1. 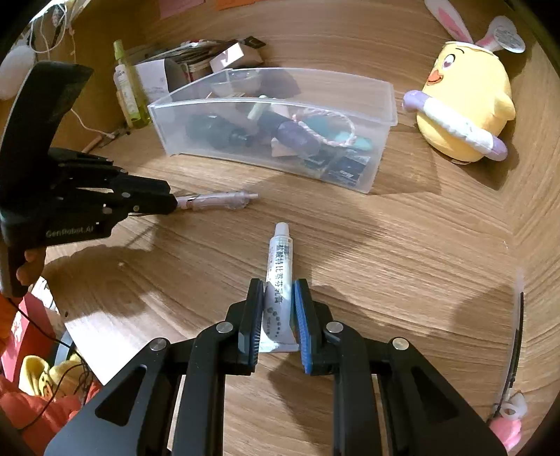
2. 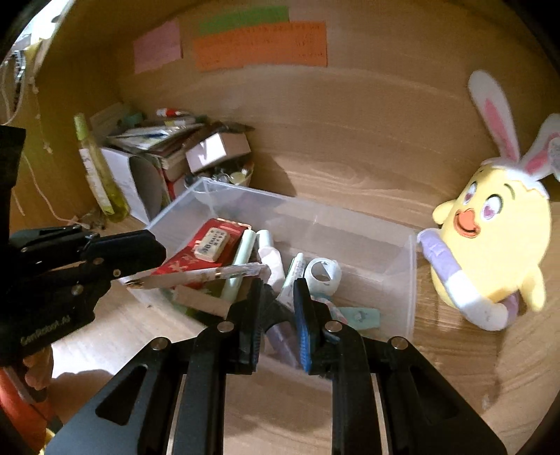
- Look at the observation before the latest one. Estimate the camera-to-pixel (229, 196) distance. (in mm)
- Around 178 mm.
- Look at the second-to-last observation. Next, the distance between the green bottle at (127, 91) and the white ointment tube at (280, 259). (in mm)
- roughly 457 mm
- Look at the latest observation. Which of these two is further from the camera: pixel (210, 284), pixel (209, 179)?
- Pixel (209, 179) sits farther back.
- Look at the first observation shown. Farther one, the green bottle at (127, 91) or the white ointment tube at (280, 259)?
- It would be the green bottle.
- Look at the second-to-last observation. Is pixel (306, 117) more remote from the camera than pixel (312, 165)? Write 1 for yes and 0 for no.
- 0
